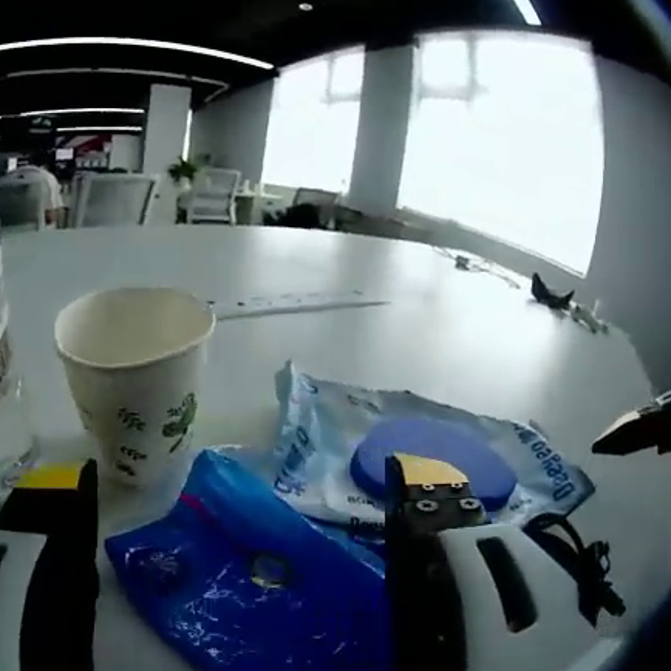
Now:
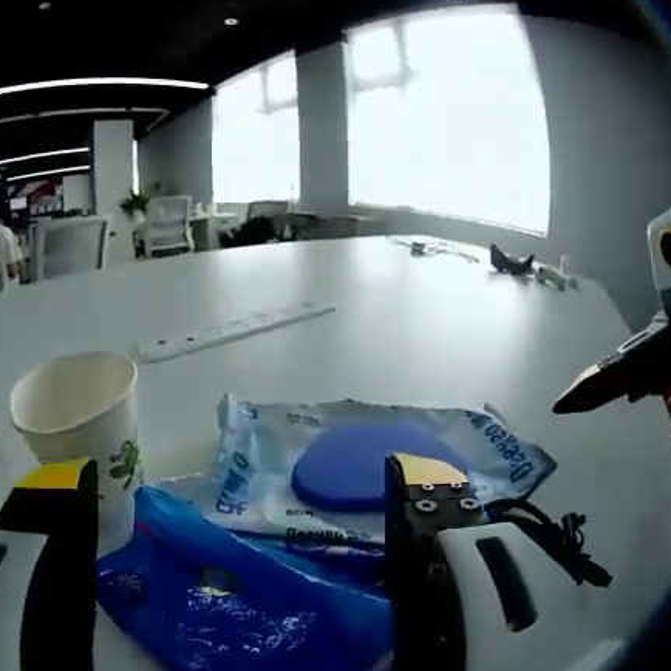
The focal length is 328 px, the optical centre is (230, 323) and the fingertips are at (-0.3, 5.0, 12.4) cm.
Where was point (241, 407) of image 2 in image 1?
[303, 380]
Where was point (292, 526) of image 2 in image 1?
[356, 515]
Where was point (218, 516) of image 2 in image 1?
[279, 494]
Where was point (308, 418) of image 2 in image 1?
[367, 403]
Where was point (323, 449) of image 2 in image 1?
[383, 437]
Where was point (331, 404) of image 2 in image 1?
[390, 393]
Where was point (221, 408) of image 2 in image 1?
[282, 378]
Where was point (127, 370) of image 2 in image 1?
[203, 314]
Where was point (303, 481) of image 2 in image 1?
[365, 468]
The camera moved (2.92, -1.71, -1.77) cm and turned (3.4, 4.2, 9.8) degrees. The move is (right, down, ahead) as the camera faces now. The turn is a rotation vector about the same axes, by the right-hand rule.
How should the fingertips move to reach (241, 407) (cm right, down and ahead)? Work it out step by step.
In image 1: (303, 380)
Lens distortion: small
Without the rotation = (303, 380) rotated by (-3.4, -4.2, -9.8) degrees = (289, 388)
Parallax in x = 289 − 241 = 48 px
Pixels from centre = 289 − 230 = 59 px
Depth = (focal length × move right − pixels from centre × move ahead) / parallax = (328 × 2.92 − 59 × (-1.77)) / 48 = (957.76 − (-104.43)) / 48 = 1062.19 / 48 = 22.1 cm
Right of the camera ≈ 0.8 cm
Down from the camera ≈ 5.8 cm
From the fingertips = (right, down, depth) − fingertips = (0.8, 5.8, 22.1) − (-0.3, 5.0, 12.4) = (1.1, 0.8, 9.7) cm
Would closing now pinch that exact spot? no
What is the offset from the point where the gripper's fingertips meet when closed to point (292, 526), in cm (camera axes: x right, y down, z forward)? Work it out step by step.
In image 1: (356, 515)
Lens distortion: too large to triangulate
Depth by eye ≈ 13.4 cm
Right of the camera ≈ 3.0 cm
Down from the camera ≈ 9.7 cm
From the fingertips = (right, down, depth) − fingertips = (3.0, 9.7, 13.4) − (-0.3, 5.0, 12.4) = (3.3, 4.7, 1.0) cm
Would closing now pinch that exact spot? no
